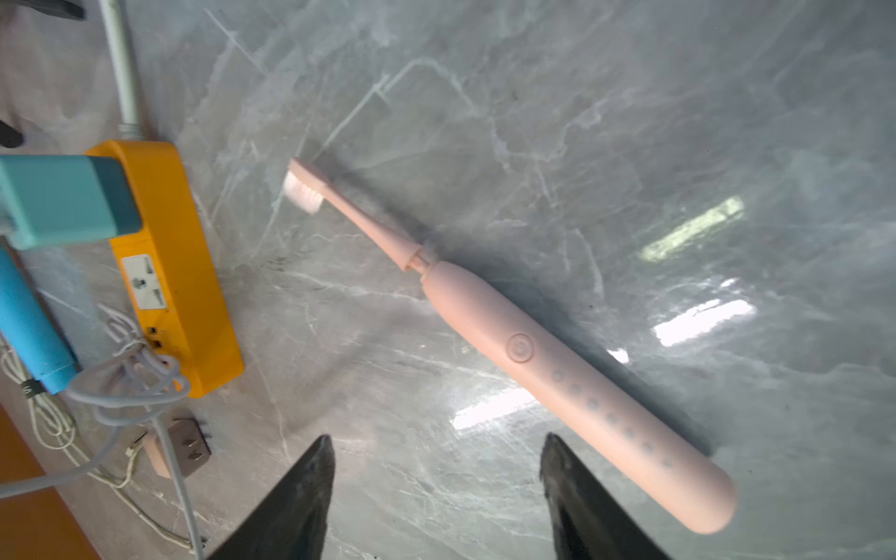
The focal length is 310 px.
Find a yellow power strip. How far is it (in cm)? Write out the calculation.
Pixel: (169, 271)
Edges: (121, 278), (208, 252)
Apparent size = sqrt((208 - 121)**2 + (278 - 252)**2) = 91 px
Actual size ~ 5.8 cm
Distance from the camera = focal length * actual size / apparent size = 310 * 5.8 / 91 = 19.8 cm
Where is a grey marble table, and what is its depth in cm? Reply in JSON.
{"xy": [630, 122], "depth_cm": 11.1}
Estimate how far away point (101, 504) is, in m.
0.463
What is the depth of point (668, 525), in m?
0.142
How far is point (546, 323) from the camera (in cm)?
14.0
